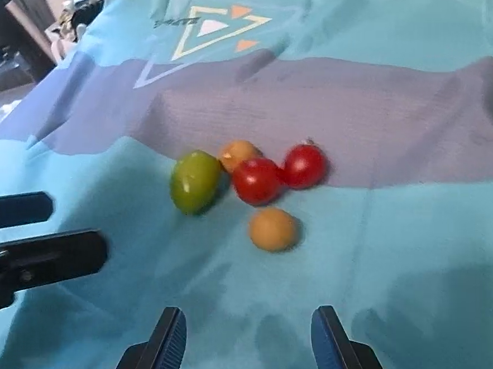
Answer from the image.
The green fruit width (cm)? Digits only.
3.2
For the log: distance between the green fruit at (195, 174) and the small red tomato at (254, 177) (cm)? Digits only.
3.8
